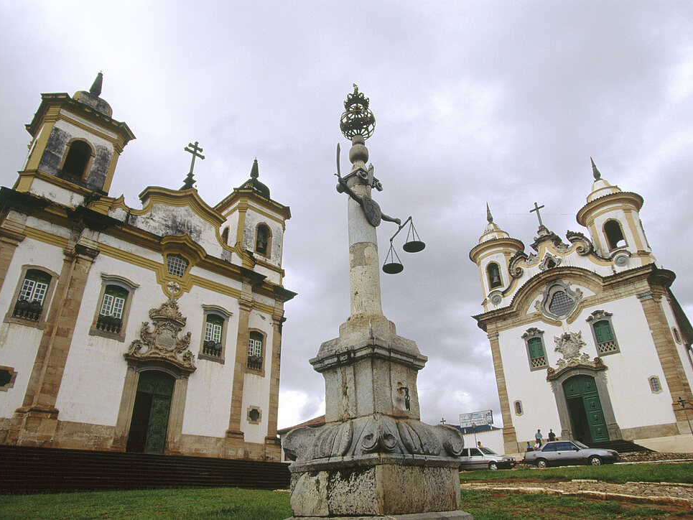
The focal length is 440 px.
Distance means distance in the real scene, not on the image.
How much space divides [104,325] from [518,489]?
13.1m

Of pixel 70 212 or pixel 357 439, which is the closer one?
pixel 357 439

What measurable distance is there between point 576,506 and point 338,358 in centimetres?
461

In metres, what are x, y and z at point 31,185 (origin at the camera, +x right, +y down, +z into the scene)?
(-10.37, -2.45, 15.06)

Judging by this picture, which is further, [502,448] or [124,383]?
[502,448]

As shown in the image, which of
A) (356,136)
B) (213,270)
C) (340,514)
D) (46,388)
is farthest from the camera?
(213,270)

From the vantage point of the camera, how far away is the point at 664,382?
1836cm

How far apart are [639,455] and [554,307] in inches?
323

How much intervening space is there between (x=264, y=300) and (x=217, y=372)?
4.30 metres

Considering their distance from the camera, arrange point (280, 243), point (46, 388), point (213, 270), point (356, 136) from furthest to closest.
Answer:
1. point (280, 243)
2. point (213, 270)
3. point (46, 388)
4. point (356, 136)

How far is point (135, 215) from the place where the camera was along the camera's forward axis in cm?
1712

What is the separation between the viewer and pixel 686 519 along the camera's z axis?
526cm

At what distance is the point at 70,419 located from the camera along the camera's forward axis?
13.2m

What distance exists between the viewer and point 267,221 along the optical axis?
22.6 metres

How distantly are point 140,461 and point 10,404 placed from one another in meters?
3.90

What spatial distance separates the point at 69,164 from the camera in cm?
1718

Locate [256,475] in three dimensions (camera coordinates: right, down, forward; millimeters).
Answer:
(-2843, 6860, 14218)

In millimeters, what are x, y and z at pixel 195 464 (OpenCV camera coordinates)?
(-4489, 6112, 13412)

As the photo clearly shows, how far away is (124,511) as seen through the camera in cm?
678

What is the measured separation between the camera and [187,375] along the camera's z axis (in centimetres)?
1608

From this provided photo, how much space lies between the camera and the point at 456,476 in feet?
15.4

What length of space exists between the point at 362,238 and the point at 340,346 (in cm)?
167

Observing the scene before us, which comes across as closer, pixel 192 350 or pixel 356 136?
pixel 356 136
